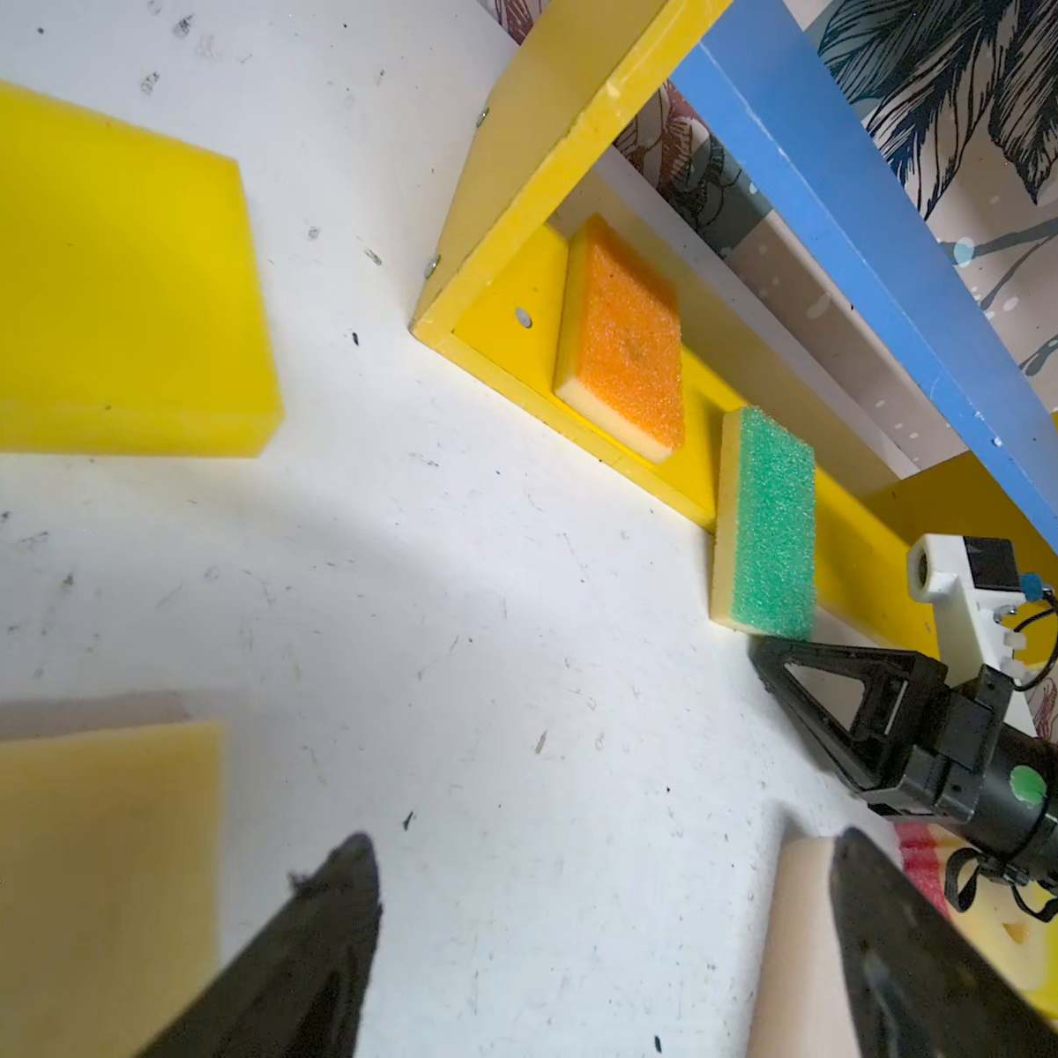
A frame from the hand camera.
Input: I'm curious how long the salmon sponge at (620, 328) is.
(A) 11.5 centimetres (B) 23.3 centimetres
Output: (A) 11.5 centimetres
